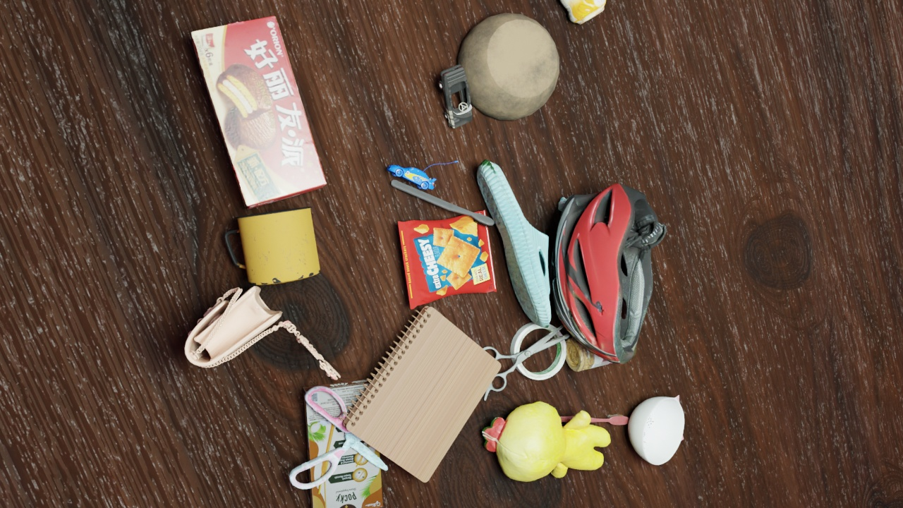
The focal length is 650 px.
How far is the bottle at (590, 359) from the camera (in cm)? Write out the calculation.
Edges: (568, 338), (610, 364)
Physical size: about 8.2 cm
Apparent size = sqrt((610 - 568)^2 + (364 - 338)^2) = 49 px
Distance = focal length * physical size / apparent size = 650 * 8.2 / 49 = 108.8 cm
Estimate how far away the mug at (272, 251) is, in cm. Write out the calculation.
Edges: (229, 255), (316, 242)
Physical size: about 11.9 cm
Apparent size = sqrt((316 - 229)^2 + (255 - 242)^2) = 88 px
Distance = focal length * physical size / apparent size = 650 * 11.9 / 88 = 87.9 cm
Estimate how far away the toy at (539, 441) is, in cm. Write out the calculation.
Edges: (497, 459), (609, 432)
Physical size: about 18.2 cm
Apparent size = sqrt((609 - 497)^2 + (459 - 432)^2) = 115 px
Distance = focal length * physical size / apparent size = 650 * 18.2 / 115 = 102.9 cm
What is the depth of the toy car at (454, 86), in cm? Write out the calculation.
Edges: (449, 67), (461, 125)
Physical size: about 8.9 cm
Apparent size = sqrt((461 - 449)^2 + (125 - 67)^2) = 59 px
Distance = focal length * physical size / apparent size = 650 * 8.9 / 59 = 98.1 cm
